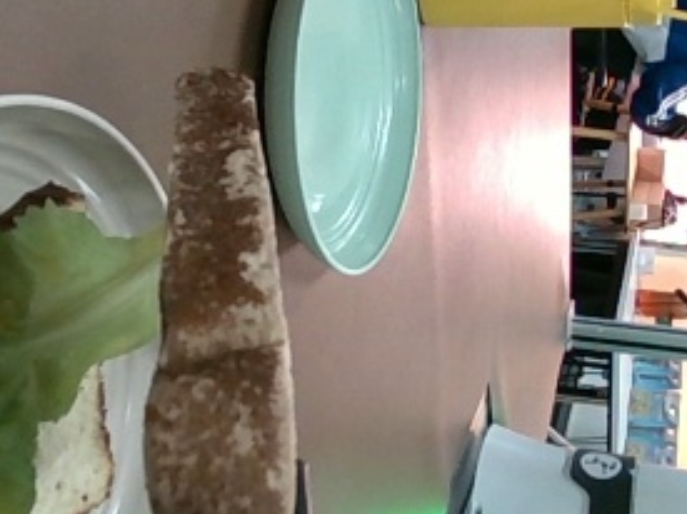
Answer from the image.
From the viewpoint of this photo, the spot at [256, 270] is 147 mm away.
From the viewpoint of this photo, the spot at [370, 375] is 664 mm away.
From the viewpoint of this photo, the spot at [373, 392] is 673 mm away.
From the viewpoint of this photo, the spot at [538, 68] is 1227 mm away.
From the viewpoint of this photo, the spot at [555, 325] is 1522 mm away.
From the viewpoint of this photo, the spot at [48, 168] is 300 mm away.
